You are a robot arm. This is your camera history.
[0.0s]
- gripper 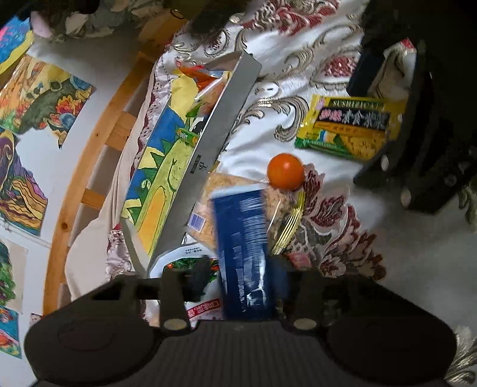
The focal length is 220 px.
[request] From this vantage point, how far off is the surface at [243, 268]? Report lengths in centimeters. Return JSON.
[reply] {"answer_cm": 14.3}
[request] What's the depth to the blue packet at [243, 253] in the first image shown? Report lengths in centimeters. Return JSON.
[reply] {"answer_cm": 14.5}
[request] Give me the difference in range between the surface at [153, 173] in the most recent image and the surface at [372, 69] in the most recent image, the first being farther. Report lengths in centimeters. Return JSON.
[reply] {"answer_cm": 31.0}
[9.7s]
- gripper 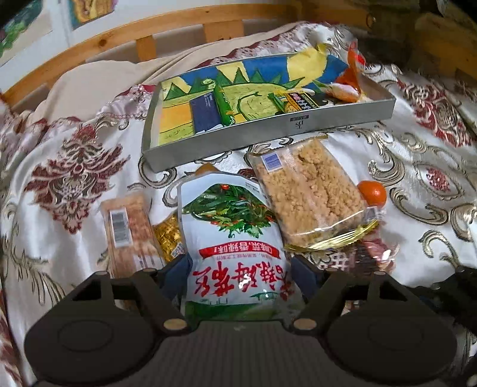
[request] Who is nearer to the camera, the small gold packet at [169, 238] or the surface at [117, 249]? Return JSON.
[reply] {"answer": "surface at [117, 249]"}
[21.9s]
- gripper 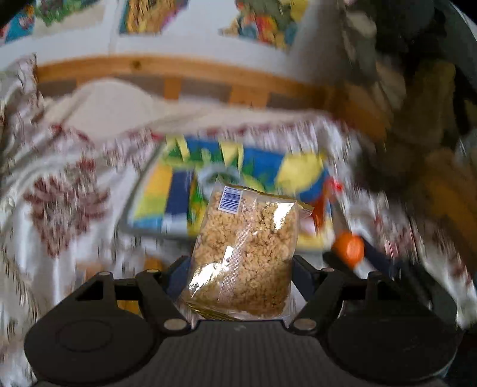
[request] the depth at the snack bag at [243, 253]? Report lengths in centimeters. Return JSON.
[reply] {"answer_cm": 14.7}
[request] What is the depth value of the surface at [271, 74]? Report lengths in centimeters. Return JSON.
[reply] {"answer_cm": 55.4}
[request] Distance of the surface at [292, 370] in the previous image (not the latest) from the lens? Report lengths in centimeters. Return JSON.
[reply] {"answer_cm": 4.1}
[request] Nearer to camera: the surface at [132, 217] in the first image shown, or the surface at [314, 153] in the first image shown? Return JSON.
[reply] {"answer": "surface at [314, 153] in the first image shown"}
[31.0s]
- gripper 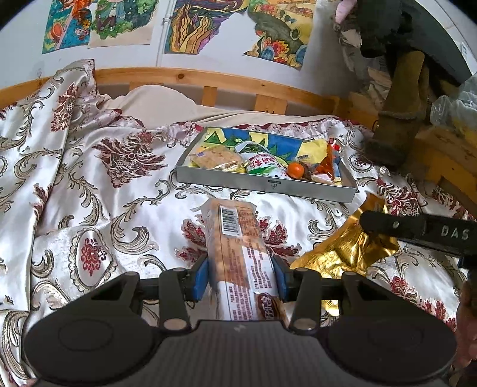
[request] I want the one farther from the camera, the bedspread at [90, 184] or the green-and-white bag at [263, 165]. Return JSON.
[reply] {"answer": "green-and-white bag"}
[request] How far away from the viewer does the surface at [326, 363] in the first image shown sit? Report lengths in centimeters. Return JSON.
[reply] {"answer_cm": 4.2}
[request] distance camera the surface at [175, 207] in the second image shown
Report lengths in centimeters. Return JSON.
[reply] {"answer_cm": 20.8}
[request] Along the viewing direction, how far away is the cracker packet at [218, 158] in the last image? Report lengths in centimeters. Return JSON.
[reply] {"answer_cm": 42.8}
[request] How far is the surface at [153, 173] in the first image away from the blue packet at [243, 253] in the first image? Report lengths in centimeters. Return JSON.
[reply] {"answer_cm": 35.2}
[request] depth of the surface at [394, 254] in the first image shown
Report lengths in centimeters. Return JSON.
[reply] {"answer_cm": 10.6}
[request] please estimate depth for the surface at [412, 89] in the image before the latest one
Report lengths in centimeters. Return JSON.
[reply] {"answer_cm": 30.4}
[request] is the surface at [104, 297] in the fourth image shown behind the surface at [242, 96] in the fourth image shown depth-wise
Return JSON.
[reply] {"answer": false}
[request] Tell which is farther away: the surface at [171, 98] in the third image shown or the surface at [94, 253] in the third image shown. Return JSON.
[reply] {"answer": "surface at [171, 98] in the third image shown"}
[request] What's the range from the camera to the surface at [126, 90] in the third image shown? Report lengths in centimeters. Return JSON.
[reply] {"answer_cm": 43.1}
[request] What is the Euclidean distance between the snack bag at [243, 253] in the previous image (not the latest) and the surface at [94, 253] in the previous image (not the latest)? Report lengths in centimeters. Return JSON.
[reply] {"answer_cm": 23.2}
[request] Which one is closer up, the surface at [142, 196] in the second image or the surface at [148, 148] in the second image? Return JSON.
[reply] {"answer": "surface at [142, 196] in the second image"}
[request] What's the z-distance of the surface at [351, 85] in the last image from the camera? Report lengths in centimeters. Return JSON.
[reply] {"answer_cm": 77.6}
